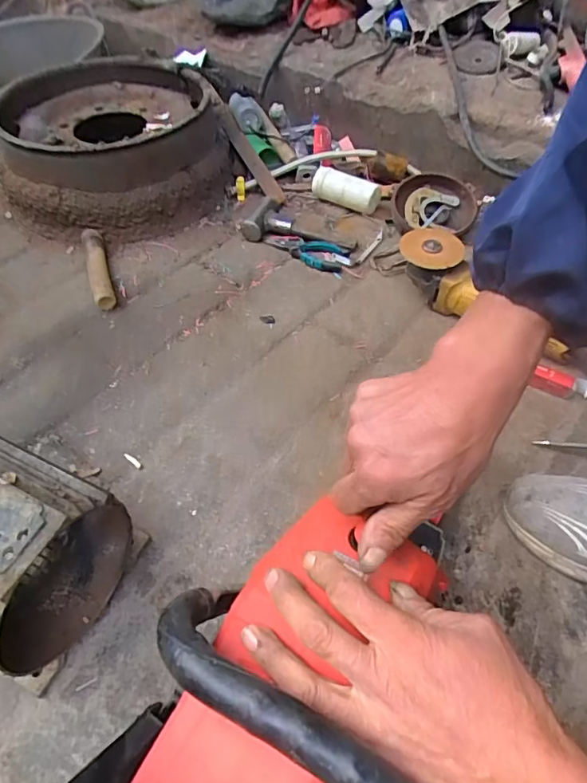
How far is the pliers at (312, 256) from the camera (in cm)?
87.1
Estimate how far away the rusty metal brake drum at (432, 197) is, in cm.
88.6
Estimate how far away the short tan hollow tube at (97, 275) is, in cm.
84.1
